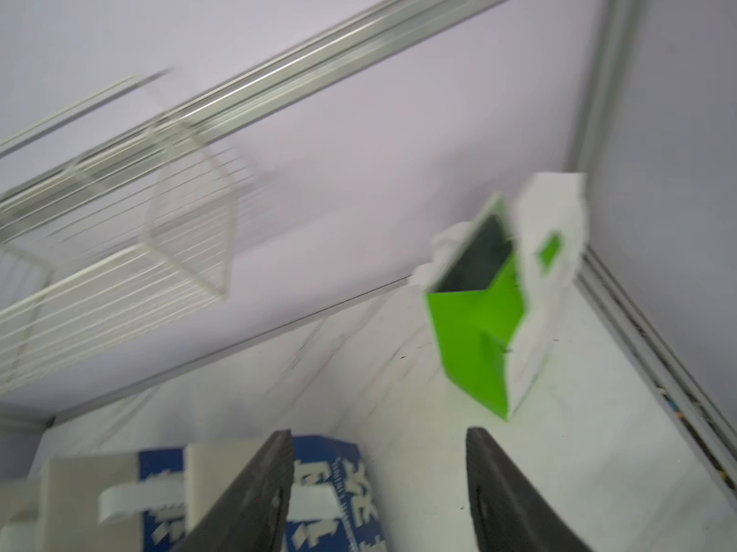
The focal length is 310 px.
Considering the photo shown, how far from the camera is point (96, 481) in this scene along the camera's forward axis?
1.012 feet

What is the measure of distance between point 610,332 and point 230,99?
1.831 feet

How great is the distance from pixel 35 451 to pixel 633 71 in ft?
4.001

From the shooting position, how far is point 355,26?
0.875 ft

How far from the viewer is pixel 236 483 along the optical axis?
0.074 metres

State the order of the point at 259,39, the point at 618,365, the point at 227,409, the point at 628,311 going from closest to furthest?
the point at 259,39, the point at 618,365, the point at 628,311, the point at 227,409

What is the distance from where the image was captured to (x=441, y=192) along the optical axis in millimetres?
462

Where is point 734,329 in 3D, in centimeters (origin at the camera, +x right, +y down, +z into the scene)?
(39.9, 5.4, 32.8)

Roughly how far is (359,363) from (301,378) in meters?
0.112

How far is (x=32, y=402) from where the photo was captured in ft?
2.170

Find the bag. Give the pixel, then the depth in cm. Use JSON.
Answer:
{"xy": [470, 335], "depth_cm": 28.8}

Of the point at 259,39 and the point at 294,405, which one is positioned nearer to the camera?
the point at 259,39

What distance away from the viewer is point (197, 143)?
319 millimetres

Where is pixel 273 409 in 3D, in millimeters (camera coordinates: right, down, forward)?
(-166, 217, 550)

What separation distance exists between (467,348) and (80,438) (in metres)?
0.810

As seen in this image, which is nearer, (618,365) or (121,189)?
(121,189)

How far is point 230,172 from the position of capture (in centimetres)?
37.0

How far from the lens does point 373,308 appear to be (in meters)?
0.584
